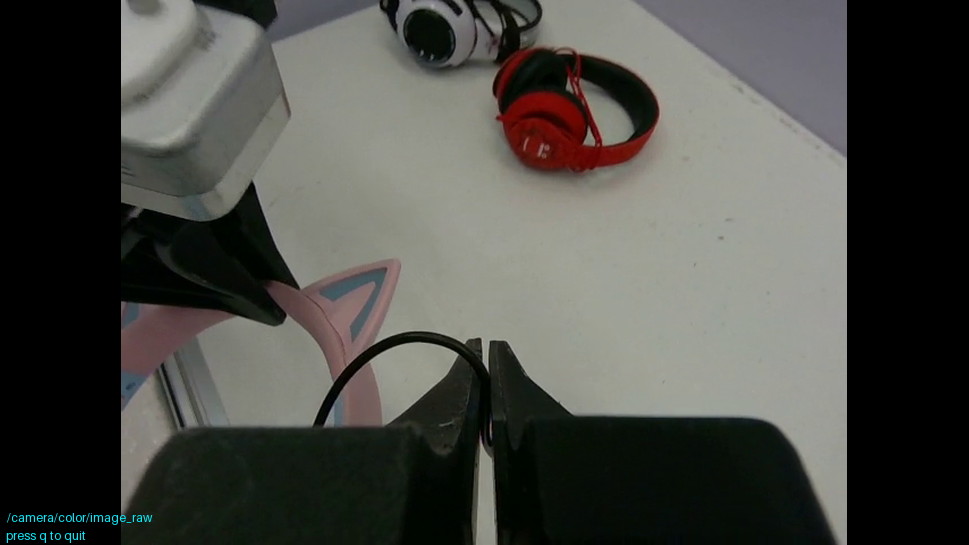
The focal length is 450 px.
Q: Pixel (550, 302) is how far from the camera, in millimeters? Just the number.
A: 424
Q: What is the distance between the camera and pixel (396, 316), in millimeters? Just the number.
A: 417
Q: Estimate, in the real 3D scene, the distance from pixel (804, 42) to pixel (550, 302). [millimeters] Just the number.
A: 417
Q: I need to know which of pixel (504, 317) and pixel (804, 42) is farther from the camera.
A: pixel (804, 42)
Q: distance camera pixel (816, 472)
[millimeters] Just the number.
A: 355
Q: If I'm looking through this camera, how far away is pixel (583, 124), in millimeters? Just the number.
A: 449
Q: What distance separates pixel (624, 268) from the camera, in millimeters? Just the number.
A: 442
